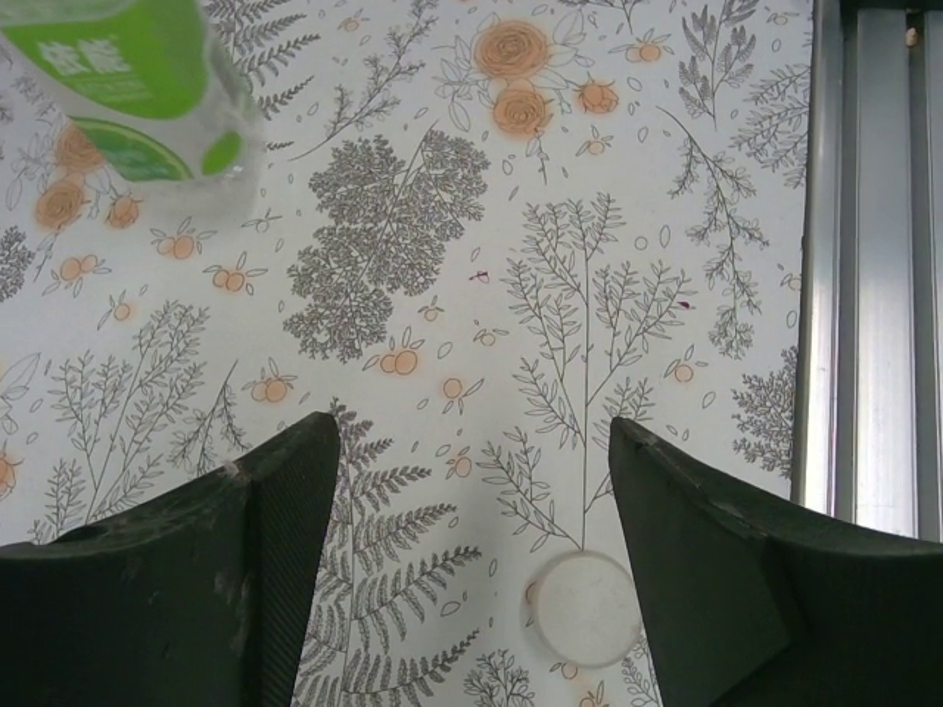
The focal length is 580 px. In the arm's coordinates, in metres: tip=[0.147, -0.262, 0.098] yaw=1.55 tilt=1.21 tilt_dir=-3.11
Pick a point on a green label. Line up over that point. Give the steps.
Green label: pixel (133, 59)
Going straight down, the gripper lands at: (501, 474)
Error right in the picture ≈ -0.114 m
Error up in the picture ≈ 0.125 m
Picture right, in the arm's axes = (cos(yaw), sin(yaw)) = (cos(1.55), sin(1.55)) = (0.021, 1.000)
Picture up, in the arm's axes = (-sin(yaw), cos(yaw)) = (-1.000, 0.021)
Move = error right · picture right + error up · picture up = -0.114 · (0.021, 1.000) + 0.125 · (-1.000, 0.021) = (-0.127, -0.111) m
Target = tip + move = (0.147, -0.262) + (-0.127, -0.111) = (0.020, -0.373) m
Length of the move = √((-0.127)² + (-0.111)²) = 0.169 m
Lined up to begin with (within 0.02 m)? 0.169 ≥ 0.02, so no
